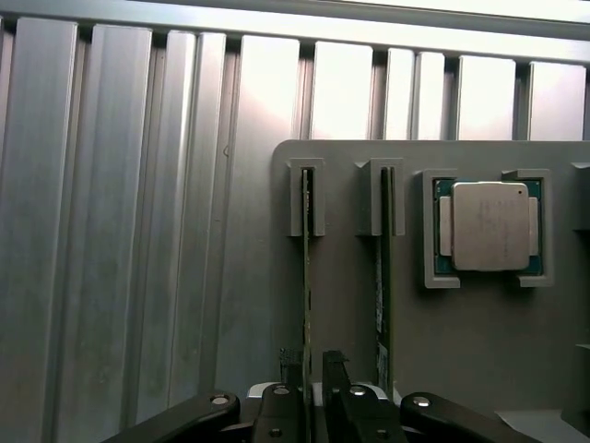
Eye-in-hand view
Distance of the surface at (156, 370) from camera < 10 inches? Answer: Yes.
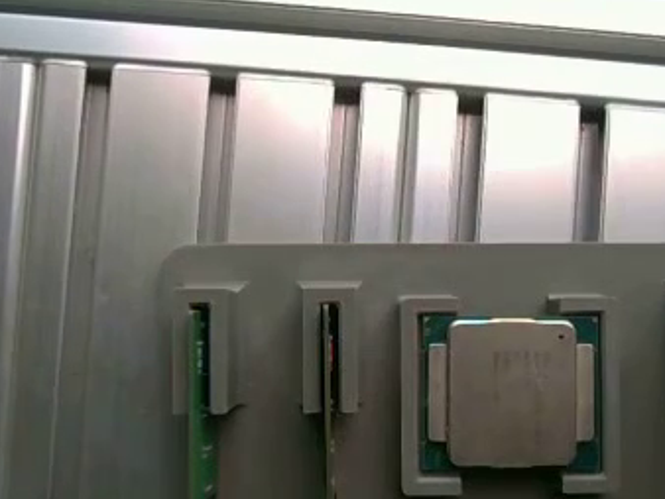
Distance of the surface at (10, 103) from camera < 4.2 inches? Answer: No.
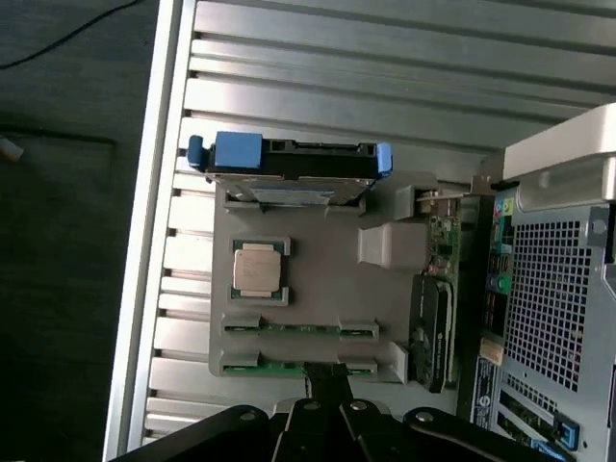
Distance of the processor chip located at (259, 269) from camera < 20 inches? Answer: Yes.
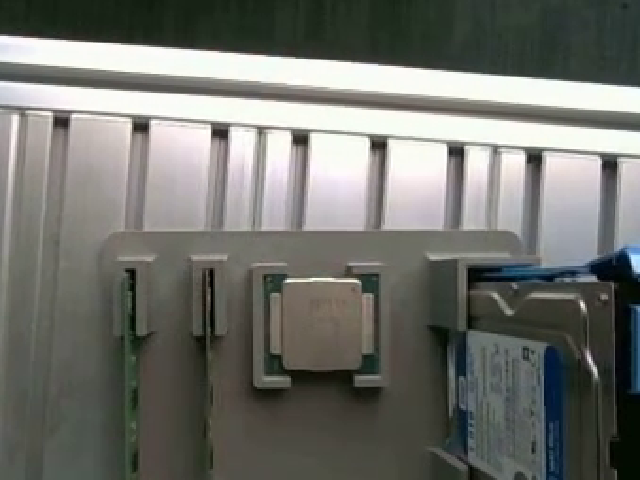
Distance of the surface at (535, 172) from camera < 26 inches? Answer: Yes.
